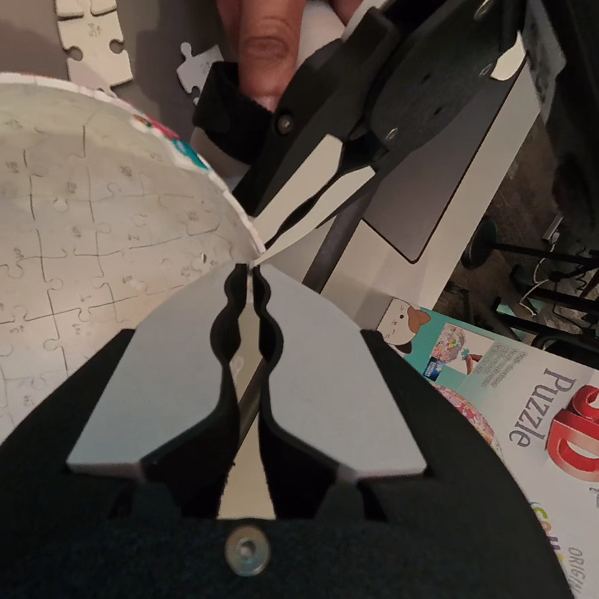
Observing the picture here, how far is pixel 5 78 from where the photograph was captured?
3.01 inches

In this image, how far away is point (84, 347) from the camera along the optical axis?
16.1cm

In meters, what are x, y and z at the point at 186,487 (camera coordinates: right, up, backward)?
(-0.022, -0.036, -0.067)

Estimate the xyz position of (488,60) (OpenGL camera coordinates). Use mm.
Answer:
(66, 87, -144)

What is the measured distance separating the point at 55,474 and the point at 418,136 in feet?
0.561

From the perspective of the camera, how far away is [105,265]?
0.153 meters

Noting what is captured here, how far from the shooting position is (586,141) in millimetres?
108

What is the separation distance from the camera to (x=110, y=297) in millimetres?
162

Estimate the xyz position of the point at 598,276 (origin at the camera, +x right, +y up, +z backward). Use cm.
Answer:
(179.9, 14.0, -253.8)

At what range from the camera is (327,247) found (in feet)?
0.913

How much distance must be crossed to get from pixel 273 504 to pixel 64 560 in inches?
12.89

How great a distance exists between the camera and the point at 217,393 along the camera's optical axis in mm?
75

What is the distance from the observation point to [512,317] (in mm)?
2193

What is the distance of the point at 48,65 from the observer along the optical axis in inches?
5.54
